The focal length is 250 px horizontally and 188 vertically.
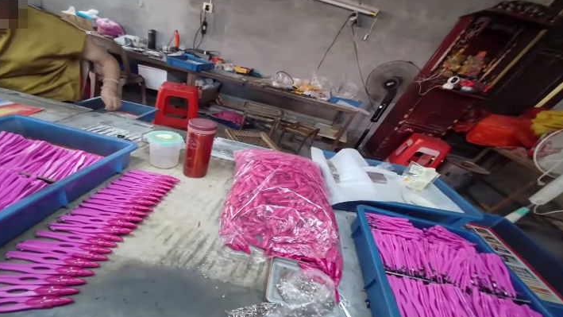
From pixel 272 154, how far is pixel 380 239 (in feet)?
1.11

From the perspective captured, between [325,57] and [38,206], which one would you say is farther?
[325,57]

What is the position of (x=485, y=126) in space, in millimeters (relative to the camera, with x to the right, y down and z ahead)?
(1700, -342, 2200)

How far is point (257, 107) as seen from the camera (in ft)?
7.39

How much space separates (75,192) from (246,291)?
1.281 ft

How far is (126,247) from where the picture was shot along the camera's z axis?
37.7 centimetres

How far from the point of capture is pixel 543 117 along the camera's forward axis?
7.686 feet

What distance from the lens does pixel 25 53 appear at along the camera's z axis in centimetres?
91.6

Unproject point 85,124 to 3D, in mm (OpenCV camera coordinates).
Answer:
(-604, -137, 739)

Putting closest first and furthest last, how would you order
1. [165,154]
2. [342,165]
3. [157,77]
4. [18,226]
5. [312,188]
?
[18,226] < [312,188] < [165,154] < [342,165] < [157,77]

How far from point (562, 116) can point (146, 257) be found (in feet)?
10.95

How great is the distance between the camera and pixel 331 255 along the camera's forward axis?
1.424ft

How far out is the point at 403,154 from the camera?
248.4 cm

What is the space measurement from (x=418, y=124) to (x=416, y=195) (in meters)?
2.07

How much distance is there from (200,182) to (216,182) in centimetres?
3.9

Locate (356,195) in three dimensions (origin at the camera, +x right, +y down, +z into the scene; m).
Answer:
(0.186, 0.125, 0.620)

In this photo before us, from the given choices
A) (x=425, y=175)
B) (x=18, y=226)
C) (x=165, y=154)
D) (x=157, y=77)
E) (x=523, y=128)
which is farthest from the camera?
(x=157, y=77)

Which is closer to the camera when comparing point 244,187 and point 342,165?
point 244,187

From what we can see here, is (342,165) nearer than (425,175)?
Yes

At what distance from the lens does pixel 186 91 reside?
2.10 m

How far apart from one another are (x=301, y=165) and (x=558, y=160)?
6.457 feet

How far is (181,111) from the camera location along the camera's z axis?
9.269 feet

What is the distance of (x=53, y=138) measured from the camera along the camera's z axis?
59.5 centimetres
